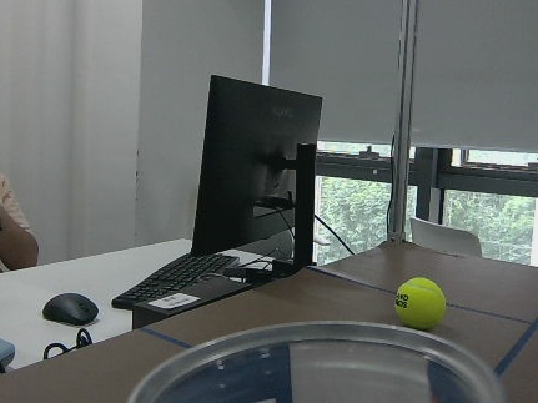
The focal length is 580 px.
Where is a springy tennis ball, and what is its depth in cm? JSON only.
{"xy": [420, 303], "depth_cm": 77.4}
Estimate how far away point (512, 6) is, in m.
2.388
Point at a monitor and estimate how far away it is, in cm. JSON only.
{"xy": [262, 129], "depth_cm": 114.6}
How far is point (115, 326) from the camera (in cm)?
102.5
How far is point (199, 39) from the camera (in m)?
2.591
